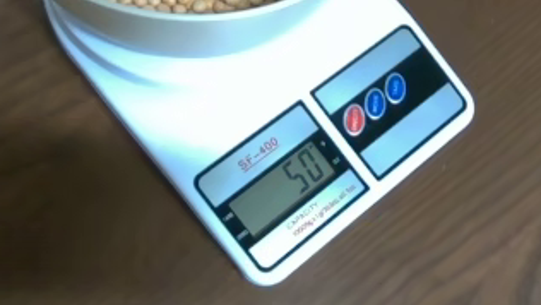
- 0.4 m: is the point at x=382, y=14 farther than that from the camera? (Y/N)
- N
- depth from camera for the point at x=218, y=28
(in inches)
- Roughly 7.9 in
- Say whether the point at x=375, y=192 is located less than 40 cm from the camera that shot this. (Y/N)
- Y
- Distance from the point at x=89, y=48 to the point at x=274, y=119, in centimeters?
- Roughly 9.0 cm
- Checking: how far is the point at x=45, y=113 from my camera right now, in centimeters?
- Roughly 28.2 cm
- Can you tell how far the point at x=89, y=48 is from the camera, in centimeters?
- Roughly 25.5 cm
